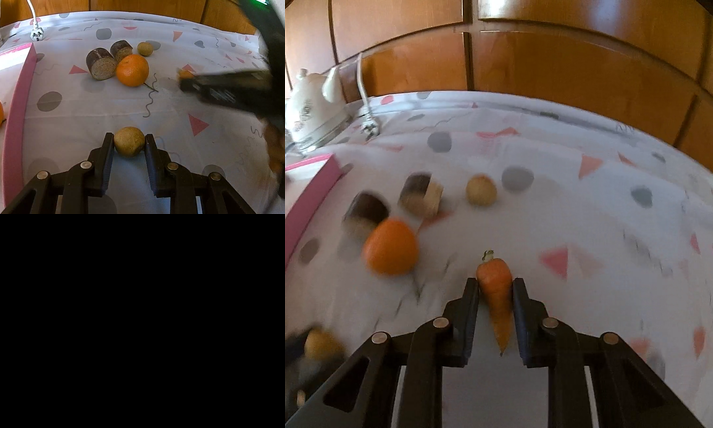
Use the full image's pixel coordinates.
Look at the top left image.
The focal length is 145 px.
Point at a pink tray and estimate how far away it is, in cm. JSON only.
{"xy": [17, 105], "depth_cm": 10.6}
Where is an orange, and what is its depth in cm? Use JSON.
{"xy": [132, 70], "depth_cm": 16.0}
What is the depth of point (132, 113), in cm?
14.7
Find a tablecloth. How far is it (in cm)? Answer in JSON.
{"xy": [82, 115], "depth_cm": 13.7}
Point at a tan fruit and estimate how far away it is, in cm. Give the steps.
Position in the image: (130, 142)
Edge pixels: (127, 126), (131, 157)
Apparent size = sqrt((131 - 127)^2 + (157 - 126)^2) = 31 px
Actual size: about 2.4 cm
Distance = focal length * actual size / apparent size = 145 * 2.4 / 31 = 11.2 cm
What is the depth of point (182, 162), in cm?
11.2
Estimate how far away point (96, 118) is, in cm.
13.7
